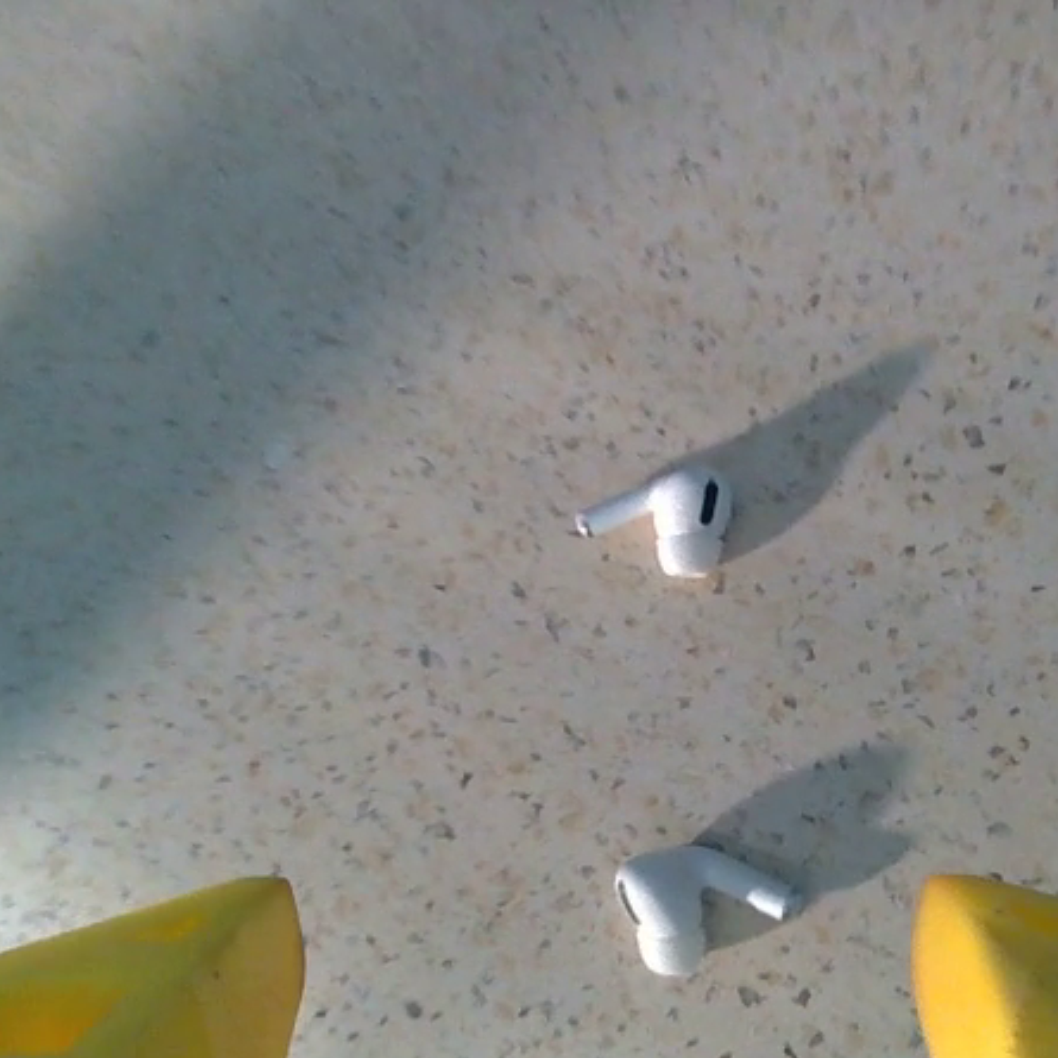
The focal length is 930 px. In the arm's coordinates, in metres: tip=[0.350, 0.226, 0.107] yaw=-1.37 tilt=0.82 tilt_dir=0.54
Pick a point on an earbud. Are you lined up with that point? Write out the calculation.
Earbud: at (664, 885)
Spot straight below the gripper: (760, 898)
Offset right in the image ≈ -0.016 m
Offset up in the image ≈ 0.002 m
Image right, in the arm's axes = (cos(yaw), sin(yaw)) = (cos(-1.37), sin(-1.37)) = (0.199, -0.980)
Image up, in the arm's axes = (-sin(yaw), cos(yaw)) = (0.980, 0.199)
Move = offset right * image right + offset up * image up = -0.016 * (0.199, -0.980) + 0.002 * (0.980, 0.199) = (-0.001, 0.016) m
New position = tip + move = (0.350, 0.226) + (-0.001, 0.016) = (0.349, 0.242) m
Distance to move = sqrt((-0.001)^2 + 0.016^2) = 0.016 m
Lined up (within 0.02 m)? 0.016 < 0.02, so yes
